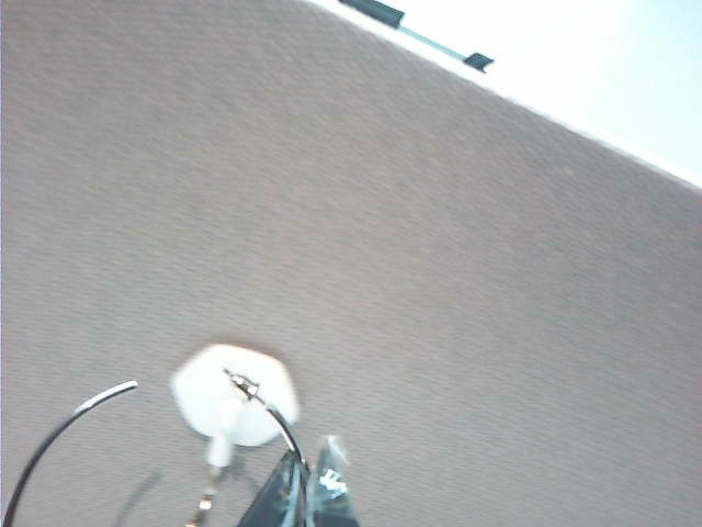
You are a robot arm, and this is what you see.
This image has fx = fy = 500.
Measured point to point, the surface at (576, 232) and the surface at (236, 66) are 7.3 cm apart.
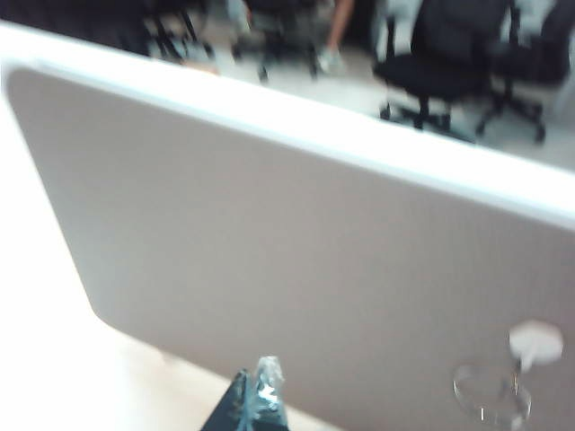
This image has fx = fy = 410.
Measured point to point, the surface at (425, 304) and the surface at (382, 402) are 14.4 cm apart.
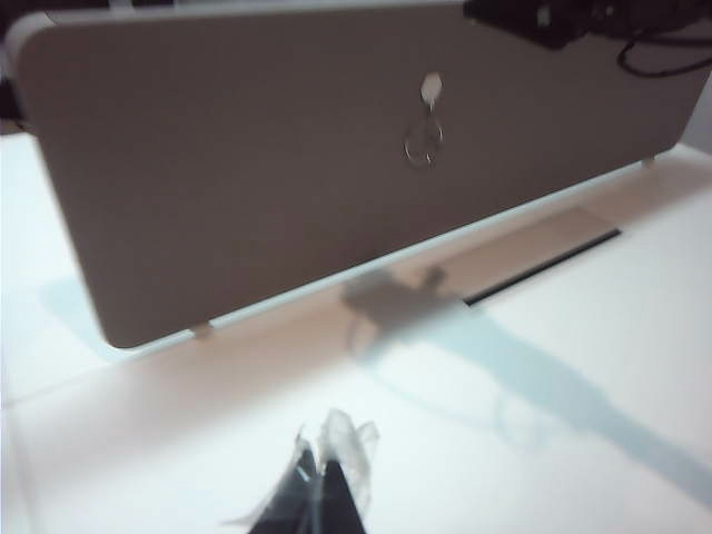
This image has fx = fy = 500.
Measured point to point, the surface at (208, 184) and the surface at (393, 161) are 22.8 cm apart.
